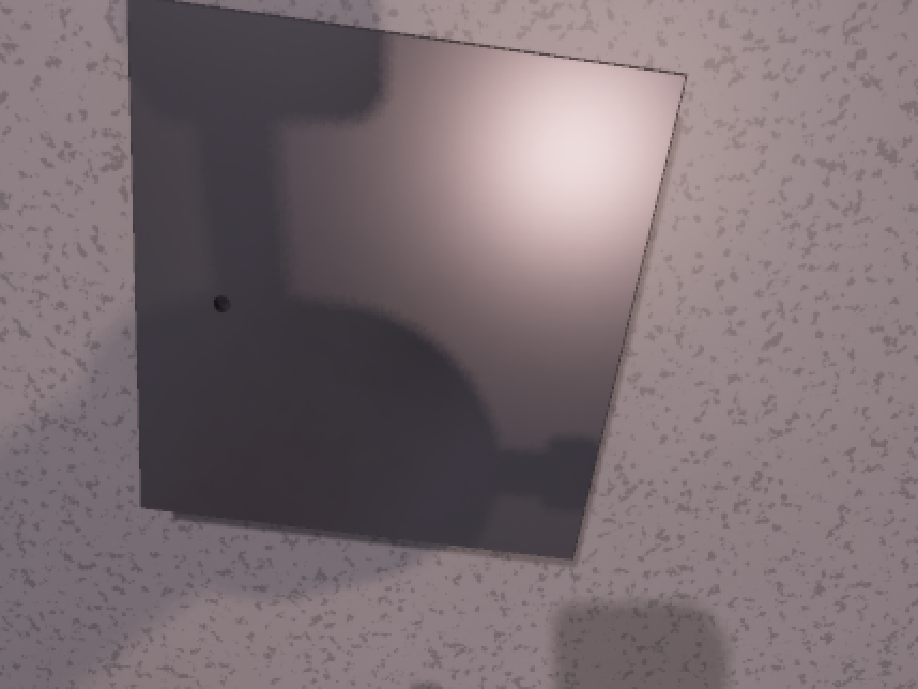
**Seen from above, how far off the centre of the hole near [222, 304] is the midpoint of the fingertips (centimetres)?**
7.4

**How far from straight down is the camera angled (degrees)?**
17

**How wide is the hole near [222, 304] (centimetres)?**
0.4

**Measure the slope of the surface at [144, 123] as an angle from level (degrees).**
0

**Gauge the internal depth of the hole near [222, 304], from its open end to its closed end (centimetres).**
0.3

